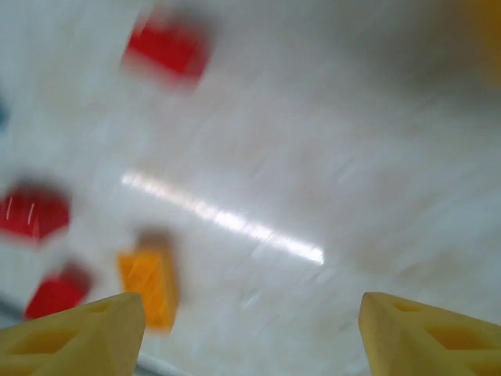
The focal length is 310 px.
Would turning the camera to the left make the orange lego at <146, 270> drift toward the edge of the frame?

no

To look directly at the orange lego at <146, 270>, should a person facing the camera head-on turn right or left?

right

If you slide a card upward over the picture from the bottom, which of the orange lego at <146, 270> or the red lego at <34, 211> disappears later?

the red lego

